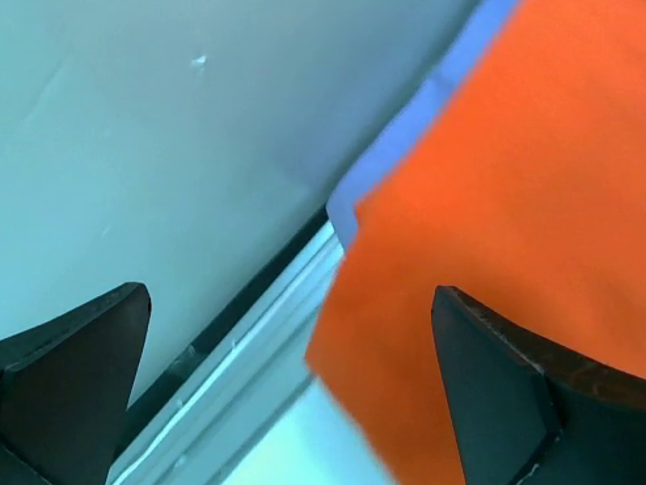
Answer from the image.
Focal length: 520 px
<question>Please tell me the depth of the orange-red shirt at column 552, row 155 as seen from the camera. Report lengths in cm.</question>
<answer>21.2</answer>
<question>Estimate the real-world distance between the metal rail at column 224, row 391 and the orange-red shirt at column 552, row 155. Report lengths in cm.</question>
<answer>27.4</answer>
<question>When you look at this picture and think about how far things are from the camera, which would you say is nearer, the metal rail at column 224, row 391 or the spot at pixel column 76, row 205?</question>
<answer>spot at pixel column 76, row 205</answer>
<question>How much distance separates the camera from the spot at pixel column 182, row 165? Report lengths in cm.</question>
<answer>25.9</answer>
<question>Camera distance of the spot at pixel column 426, row 105? Report lengths in cm.</question>
<answer>32.2</answer>
